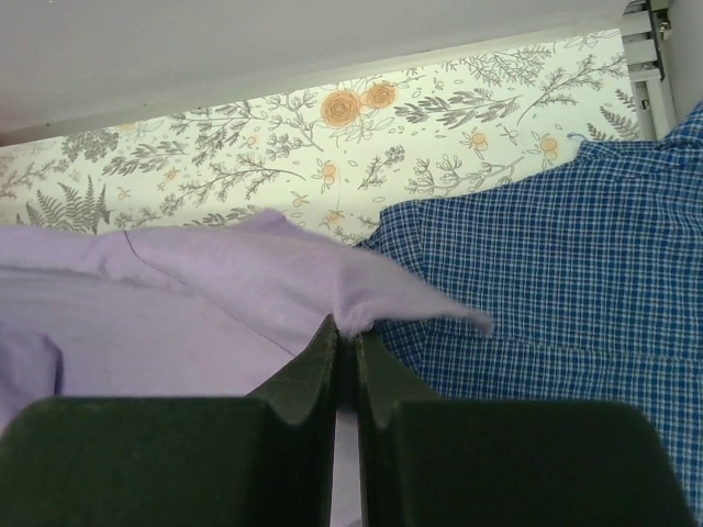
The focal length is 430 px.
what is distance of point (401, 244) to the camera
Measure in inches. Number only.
13.0
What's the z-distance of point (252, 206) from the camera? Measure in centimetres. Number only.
42.1
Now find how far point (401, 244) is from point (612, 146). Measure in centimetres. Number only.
17.6
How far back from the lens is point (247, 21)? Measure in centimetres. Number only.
38.7
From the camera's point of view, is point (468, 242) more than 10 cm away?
Yep.
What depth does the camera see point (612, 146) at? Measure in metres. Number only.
0.324
